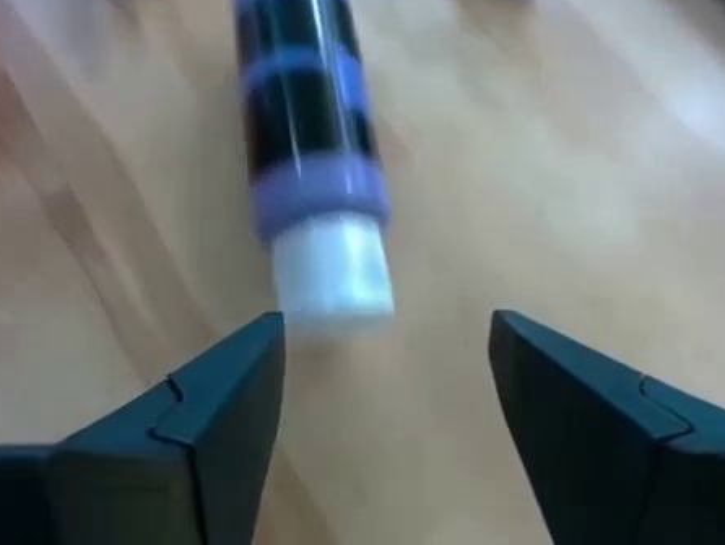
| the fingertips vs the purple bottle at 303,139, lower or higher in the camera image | lower |
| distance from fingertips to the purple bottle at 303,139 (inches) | 1.9 |
